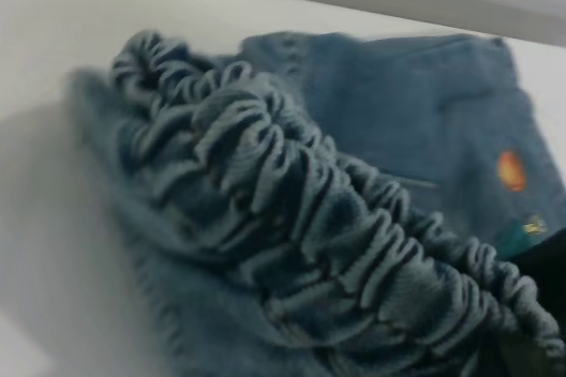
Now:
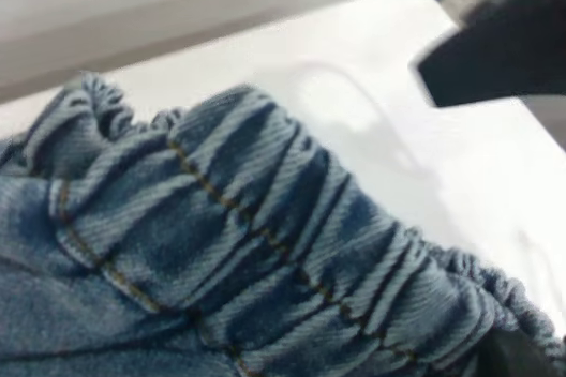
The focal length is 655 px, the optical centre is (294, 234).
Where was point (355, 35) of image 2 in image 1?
out of view
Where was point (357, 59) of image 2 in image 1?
out of view
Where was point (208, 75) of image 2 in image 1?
[563, 68]
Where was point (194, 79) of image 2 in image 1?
[557, 67]
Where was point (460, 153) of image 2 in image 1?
out of view
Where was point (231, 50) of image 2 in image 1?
out of view
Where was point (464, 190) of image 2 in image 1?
out of view
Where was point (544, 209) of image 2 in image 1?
out of view
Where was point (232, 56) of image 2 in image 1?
out of view
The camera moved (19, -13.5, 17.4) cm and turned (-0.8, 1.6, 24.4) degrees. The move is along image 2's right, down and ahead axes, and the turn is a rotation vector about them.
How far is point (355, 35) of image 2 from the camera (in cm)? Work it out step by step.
In image 1: out of view, so can't triangulate
Estimated depth ~ 51.4 cm
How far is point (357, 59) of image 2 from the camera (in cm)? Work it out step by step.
In image 1: out of view, so can't triangulate
Estimated depth ~ 49.8 cm
